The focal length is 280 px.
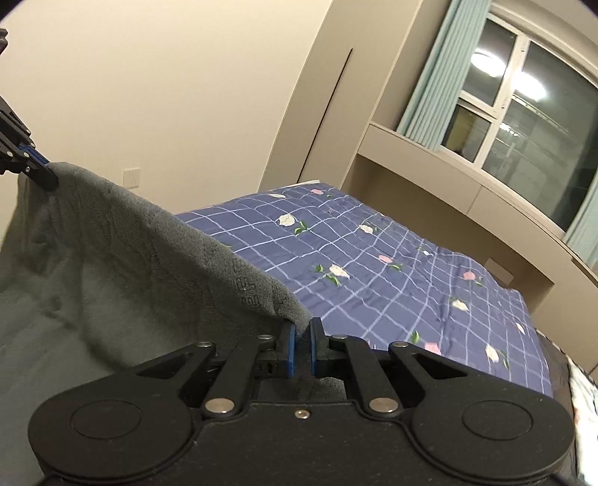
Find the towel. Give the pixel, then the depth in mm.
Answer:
(111, 269), 166 mm

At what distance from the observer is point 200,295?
0.481ft

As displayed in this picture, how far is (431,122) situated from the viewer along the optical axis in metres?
1.569

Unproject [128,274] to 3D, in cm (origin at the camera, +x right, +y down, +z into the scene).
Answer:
(-11.7, 1.2, 16.1)

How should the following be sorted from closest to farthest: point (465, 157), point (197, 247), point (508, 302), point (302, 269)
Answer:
1. point (197, 247)
2. point (302, 269)
3. point (508, 302)
4. point (465, 157)

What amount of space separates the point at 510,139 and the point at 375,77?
117.9 centimetres

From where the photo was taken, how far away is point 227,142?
4.668 ft

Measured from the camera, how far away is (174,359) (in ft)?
0.245

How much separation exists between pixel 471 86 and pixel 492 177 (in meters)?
0.709

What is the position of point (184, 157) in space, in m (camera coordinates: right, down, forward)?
(-0.595, -0.496, 1.245)

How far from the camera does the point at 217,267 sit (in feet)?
0.456

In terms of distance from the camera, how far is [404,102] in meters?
1.626

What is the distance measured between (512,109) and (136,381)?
2.404 metres

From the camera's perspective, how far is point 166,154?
3.765 feet

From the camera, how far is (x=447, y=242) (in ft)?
5.373

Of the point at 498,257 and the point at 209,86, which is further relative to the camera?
the point at 498,257

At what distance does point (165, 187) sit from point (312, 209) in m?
0.877

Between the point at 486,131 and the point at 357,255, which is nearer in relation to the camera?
the point at 357,255
